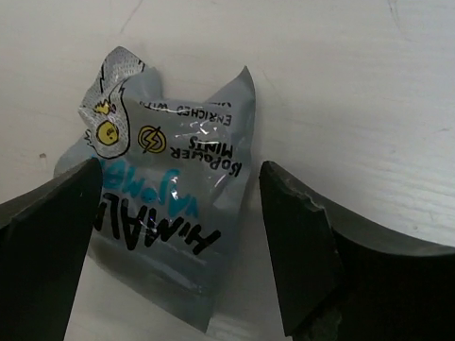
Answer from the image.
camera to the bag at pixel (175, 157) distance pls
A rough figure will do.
Somewhere near 14 centimeters.
